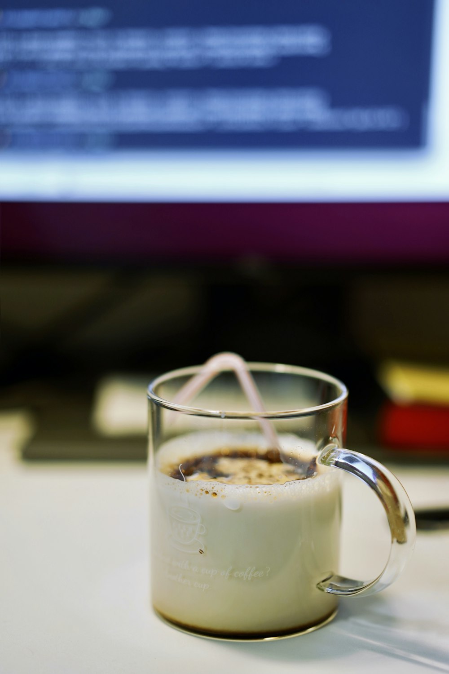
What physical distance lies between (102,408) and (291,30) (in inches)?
12.1

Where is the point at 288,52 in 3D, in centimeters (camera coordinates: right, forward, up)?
(4, 47, 20)

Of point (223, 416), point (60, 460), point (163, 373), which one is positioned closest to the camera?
point (223, 416)

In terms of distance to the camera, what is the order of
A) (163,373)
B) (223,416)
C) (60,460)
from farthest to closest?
1. (163,373)
2. (60,460)
3. (223,416)

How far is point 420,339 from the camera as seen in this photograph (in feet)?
2.09

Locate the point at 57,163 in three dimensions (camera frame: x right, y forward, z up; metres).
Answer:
(-0.12, 0.49, 0.13)

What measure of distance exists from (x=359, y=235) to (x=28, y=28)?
0.28 meters

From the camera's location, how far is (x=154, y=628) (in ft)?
0.89

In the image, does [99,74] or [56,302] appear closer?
[99,74]

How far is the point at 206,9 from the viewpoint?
47 cm

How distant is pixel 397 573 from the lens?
25cm

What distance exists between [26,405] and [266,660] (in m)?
0.35

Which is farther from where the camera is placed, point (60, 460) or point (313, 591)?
point (60, 460)

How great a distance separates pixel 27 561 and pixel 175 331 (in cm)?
37

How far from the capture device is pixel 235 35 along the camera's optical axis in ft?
1.55

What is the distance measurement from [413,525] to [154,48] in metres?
0.37

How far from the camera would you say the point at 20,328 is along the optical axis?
25.7 inches

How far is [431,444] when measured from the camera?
463 millimetres

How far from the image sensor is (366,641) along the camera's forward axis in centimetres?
27

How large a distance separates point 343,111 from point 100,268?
212 mm

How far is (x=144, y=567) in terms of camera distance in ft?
1.06

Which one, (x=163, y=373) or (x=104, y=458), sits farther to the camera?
(x=163, y=373)

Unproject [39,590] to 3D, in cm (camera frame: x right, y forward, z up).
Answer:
(-8, 30, -11)
